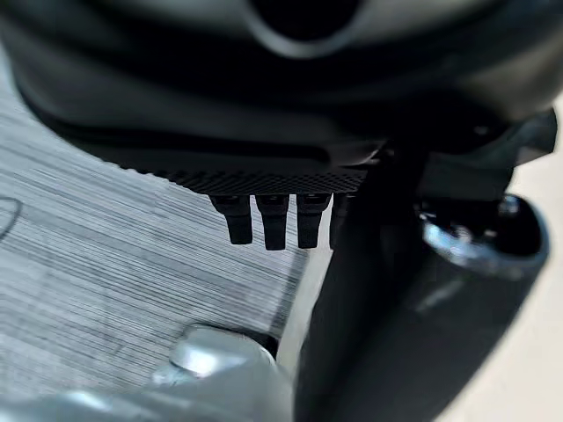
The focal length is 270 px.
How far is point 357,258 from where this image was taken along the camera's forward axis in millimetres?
65

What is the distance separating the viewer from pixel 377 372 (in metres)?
0.07

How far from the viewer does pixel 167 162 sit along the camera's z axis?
70 millimetres

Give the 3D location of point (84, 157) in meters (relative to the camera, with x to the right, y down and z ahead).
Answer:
(-0.527, -0.159, 0.667)

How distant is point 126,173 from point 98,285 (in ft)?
0.91

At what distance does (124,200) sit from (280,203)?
0.67 metres

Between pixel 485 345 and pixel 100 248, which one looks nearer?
pixel 485 345

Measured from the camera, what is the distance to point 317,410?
0.08 m

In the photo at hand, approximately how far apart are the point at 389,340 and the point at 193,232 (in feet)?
2.21

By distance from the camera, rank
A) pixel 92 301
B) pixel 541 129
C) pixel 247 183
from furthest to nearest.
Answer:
pixel 92 301
pixel 247 183
pixel 541 129

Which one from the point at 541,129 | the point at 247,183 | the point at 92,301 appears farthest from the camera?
the point at 92,301

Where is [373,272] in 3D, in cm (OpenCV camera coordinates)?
(1.8, 1.2, 6.1)

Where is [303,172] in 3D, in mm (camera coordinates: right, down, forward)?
(3, -14, 77)

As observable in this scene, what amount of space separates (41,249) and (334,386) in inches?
31.86

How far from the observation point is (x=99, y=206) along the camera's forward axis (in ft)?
2.14

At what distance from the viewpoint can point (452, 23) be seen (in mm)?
41

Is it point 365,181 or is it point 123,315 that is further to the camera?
point 123,315

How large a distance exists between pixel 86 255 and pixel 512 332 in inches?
30.84

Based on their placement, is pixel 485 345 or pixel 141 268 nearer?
pixel 485 345

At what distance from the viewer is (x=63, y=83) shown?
49 millimetres

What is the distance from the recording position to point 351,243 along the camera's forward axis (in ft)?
0.22

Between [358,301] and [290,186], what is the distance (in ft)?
0.14

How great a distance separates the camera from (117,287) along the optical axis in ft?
2.06
